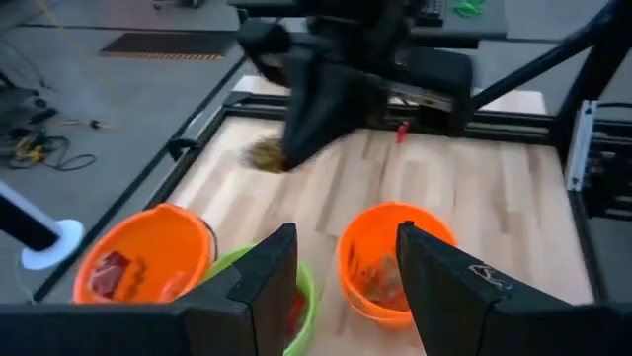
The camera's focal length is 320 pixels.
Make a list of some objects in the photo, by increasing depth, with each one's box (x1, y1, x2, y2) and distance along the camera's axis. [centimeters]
green bucket: [202, 244, 318, 356], 40.2 cm
orange bucket: [338, 202, 456, 329], 46.1 cm
orange bucket: [73, 204, 216, 304], 48.7 cm
black floor mat: [101, 32, 236, 60], 313.3 cm

